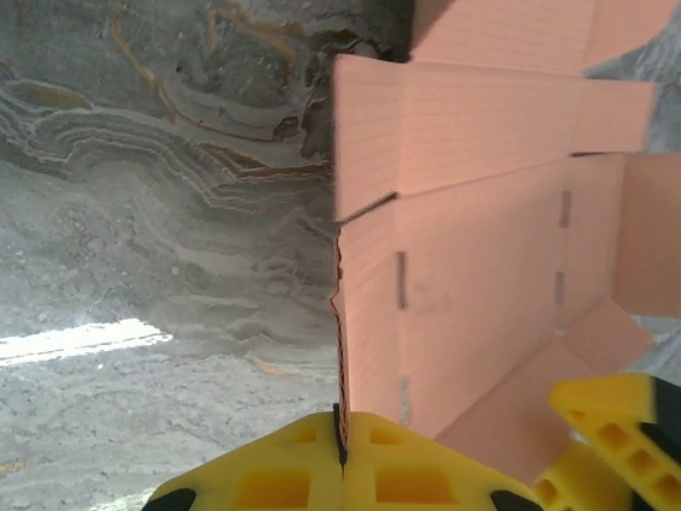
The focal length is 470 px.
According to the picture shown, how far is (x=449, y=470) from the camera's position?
67 millimetres

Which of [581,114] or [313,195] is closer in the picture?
[313,195]

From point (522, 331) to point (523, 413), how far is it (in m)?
0.042

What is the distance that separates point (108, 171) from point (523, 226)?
174mm

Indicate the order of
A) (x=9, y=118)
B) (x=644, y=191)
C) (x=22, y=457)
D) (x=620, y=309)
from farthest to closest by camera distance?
(x=620, y=309)
(x=644, y=191)
(x=22, y=457)
(x=9, y=118)

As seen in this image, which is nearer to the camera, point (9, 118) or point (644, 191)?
point (9, 118)

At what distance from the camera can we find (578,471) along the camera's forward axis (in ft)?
0.658

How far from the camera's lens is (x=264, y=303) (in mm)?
170

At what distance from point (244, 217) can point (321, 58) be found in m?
0.056

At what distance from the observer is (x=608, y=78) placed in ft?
0.811

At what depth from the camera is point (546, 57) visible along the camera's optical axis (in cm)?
20.1

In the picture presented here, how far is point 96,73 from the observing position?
0.116 metres

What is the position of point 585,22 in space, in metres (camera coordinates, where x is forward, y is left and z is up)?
(0.215, -0.111, 0.106)

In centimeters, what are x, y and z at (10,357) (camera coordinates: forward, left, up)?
(12.6, 9.0, -2.8)

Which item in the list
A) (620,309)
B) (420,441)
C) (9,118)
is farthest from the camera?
(620,309)

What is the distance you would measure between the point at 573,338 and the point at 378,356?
18.7 cm

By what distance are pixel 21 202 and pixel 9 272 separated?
0.019 meters

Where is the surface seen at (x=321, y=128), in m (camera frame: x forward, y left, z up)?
(0.159, 0.006, 0.043)

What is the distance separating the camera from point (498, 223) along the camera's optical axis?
0.202 metres

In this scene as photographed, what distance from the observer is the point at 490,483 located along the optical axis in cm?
6.3

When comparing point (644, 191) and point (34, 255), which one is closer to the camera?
point (34, 255)

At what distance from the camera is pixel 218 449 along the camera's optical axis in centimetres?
18.0

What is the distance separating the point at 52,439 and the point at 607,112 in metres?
0.281
